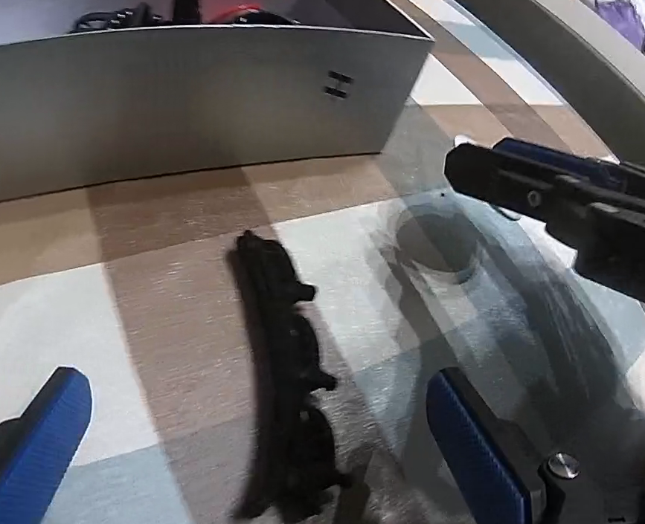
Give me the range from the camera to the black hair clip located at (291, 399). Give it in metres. 0.123
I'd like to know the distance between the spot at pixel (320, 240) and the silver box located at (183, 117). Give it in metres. 0.068
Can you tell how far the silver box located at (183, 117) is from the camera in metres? 0.148
